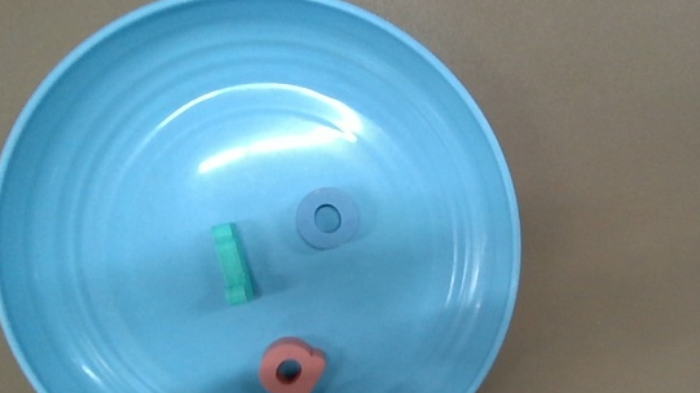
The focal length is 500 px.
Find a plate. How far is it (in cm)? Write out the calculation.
Location: (118, 123)
Opposite edges: (1, 154), (507, 331)
Apparent size = sqrt((507 - 1)**2 + (331 - 154)**2) = 536 px
Real size ~ 19.5 cm
Distance from the camera = focal length * real size / apparent size = 500 * 19.5 / 536 = 18.2 cm
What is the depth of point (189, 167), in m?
0.198
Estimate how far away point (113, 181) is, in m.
0.193
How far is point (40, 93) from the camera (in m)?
0.171
